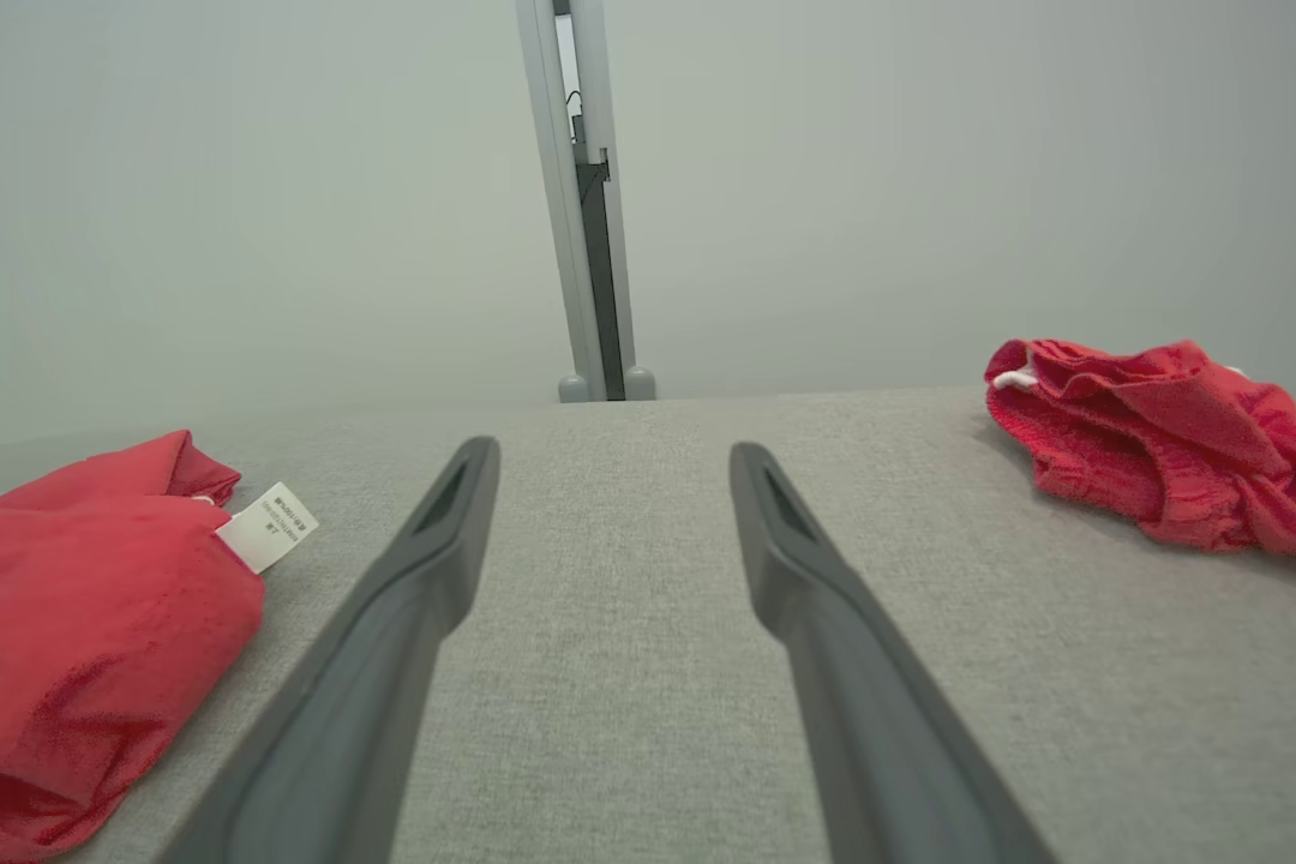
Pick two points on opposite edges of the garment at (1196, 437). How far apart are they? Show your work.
Actual span ≈ 7.1 cm
Edge pixels: (1175, 542), (1212, 361)
Apparent span = √((1212 - 1175)² + (542 - 361)²) = 185 px
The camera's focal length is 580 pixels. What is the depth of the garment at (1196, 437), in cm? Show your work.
Distance = focal length × actual span / apparent span = 580 × 7.1 / 185 = 22.3 cm
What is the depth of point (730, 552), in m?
0.252
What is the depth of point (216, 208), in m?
0.669
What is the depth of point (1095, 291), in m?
0.637
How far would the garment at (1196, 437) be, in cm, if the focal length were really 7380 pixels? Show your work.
Distance = focal length × actual span / apparent span = 7380 × 7.1 / 185 = 283.2 cm
